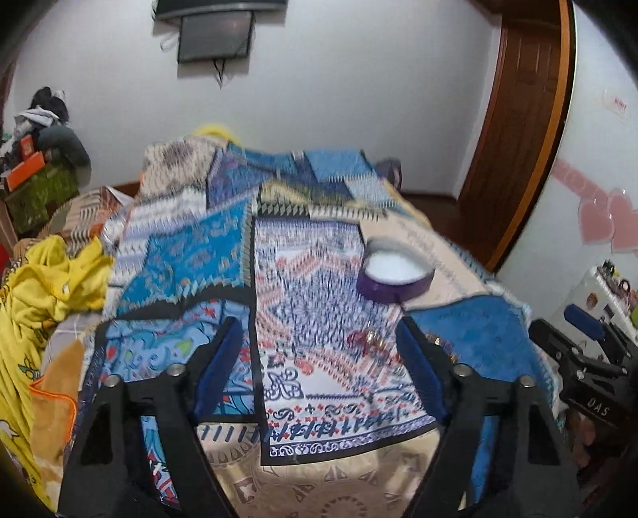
At what distance from the camera does the patchwork quilt at (223, 256) appear?
Answer:
0.301 m
Could you estimate how far the spot at pixel (349, 426) is from the camera?
Answer:
0.153 m
Tell me how far into the scene the spot at pixel (512, 205) sits, measured from the camera.
Answer:
1.404 m
Camera-to-spot at pixel (300, 456) range?
Answer:
0.125 m
How far into the scene is the spot at pixel (511, 233), counting from the camera?
Answer:
0.966 m
Range to the spot at pixel (404, 417)?
Answer:
0.166 m
depth of the spot at pixel (310, 303)
Answer:
0.272 m
Depth of the spot at pixel (338, 461) from the viewer?
Answer:
0.125 m
